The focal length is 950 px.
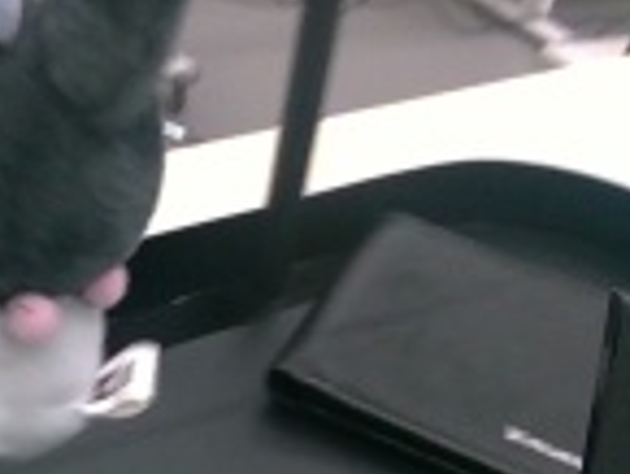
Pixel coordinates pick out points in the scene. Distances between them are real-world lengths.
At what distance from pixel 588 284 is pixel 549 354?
7.3cm

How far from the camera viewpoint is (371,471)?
276 millimetres

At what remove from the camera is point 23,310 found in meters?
0.18

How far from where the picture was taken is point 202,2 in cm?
223.5

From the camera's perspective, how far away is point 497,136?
472mm

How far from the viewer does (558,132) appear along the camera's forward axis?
0.48 meters

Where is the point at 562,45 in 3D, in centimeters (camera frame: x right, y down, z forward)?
(55.4, -43.1, 232.8)

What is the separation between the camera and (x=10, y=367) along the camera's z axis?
18.3cm

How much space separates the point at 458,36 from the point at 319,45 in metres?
2.11

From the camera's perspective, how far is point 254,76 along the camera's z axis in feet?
6.44

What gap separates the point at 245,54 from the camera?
204.3 cm

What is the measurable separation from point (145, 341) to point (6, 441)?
0.358 ft

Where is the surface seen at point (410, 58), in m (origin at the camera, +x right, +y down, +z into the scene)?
(0.198, -0.386, 2.181)

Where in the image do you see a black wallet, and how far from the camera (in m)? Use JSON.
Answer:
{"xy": [467, 363], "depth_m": 0.298}

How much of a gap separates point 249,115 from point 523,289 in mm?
1537
